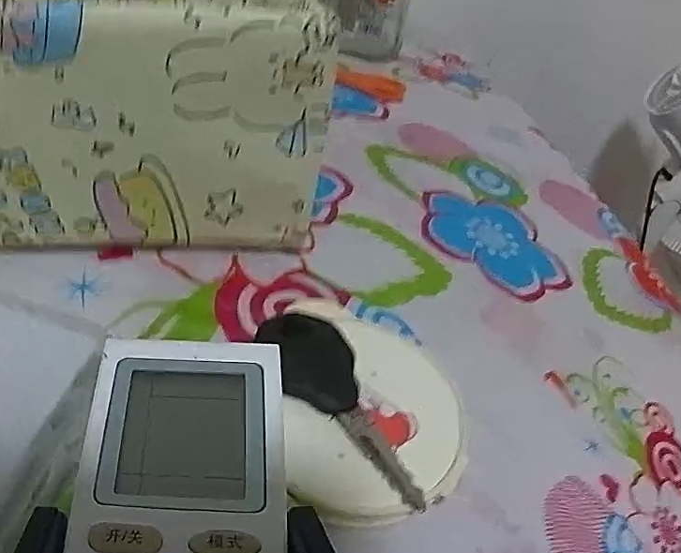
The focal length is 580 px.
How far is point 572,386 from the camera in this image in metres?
0.22

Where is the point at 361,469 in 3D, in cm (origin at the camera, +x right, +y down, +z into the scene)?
(0.7, 5.2, 15.4)

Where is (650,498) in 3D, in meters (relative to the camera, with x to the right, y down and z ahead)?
(0.121, 0.072, 0.182)

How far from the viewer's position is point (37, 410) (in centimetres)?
11.9

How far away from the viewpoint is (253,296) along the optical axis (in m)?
0.21

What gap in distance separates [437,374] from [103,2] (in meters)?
0.25

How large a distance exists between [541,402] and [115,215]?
0.17 m

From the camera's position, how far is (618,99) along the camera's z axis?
715 millimetres

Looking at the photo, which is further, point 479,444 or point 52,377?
point 479,444

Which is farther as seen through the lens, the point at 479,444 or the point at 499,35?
the point at 499,35

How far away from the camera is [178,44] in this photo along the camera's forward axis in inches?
6.57

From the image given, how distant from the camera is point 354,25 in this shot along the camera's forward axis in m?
0.46

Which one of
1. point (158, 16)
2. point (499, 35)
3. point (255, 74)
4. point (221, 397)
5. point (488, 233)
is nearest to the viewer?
point (221, 397)

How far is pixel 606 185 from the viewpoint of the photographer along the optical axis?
800mm

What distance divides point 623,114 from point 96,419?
0.82 meters

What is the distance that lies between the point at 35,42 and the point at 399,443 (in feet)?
0.54

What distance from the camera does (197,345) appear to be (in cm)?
13.4

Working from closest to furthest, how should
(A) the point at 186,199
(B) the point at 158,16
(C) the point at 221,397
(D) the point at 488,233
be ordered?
(C) the point at 221,397 < (B) the point at 158,16 < (A) the point at 186,199 < (D) the point at 488,233

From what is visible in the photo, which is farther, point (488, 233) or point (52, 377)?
point (488, 233)

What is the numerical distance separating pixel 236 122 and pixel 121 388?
0.10 metres

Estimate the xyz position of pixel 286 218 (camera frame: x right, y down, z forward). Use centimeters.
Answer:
(-2.0, -2.2, 22.1)

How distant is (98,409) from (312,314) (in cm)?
8.8

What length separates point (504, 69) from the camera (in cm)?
66.7
